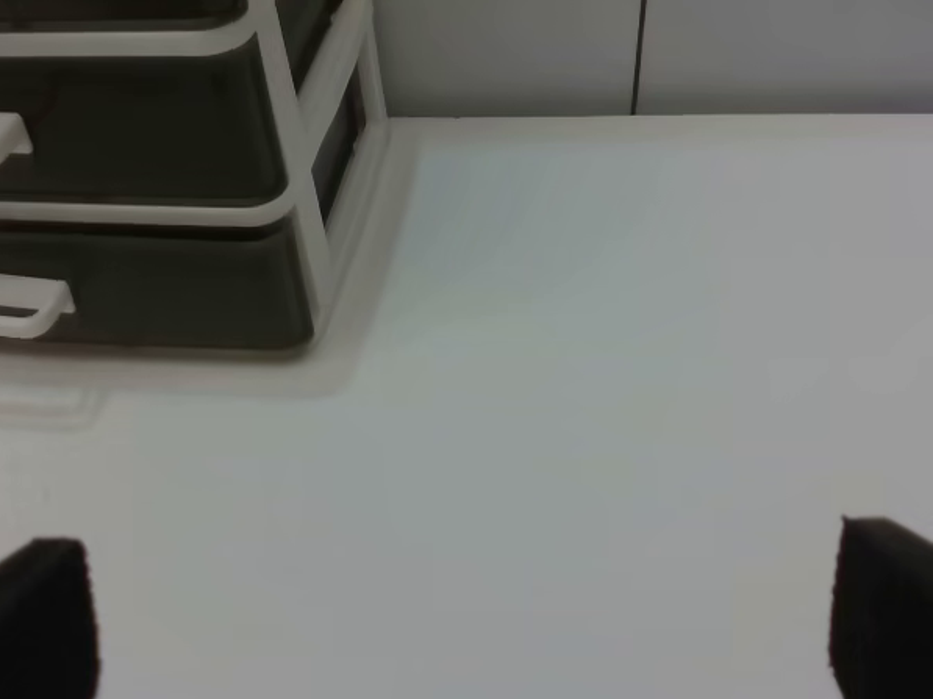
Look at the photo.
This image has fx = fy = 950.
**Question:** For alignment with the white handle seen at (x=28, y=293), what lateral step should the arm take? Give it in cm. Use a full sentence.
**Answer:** I need to move sideways to line up with the white handle seen at (x=28, y=293), and the move is 20.0 cm left.

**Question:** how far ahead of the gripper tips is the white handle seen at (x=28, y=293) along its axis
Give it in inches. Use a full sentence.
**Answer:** Looking down the gripper's axis, the fingertips are behind the white handle seen at (x=28, y=293) by 14.5 in.

